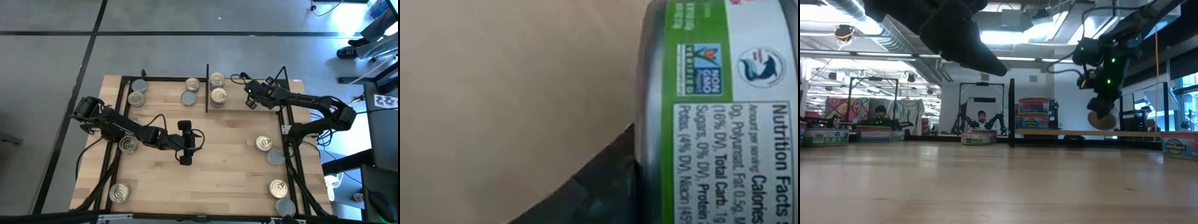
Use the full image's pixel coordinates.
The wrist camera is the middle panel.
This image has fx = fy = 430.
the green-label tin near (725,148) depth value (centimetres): 7.8
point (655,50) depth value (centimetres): 9.0
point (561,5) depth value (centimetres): 15.0
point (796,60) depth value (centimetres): 8.2
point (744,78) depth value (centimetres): 8.2
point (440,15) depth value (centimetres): 13.1
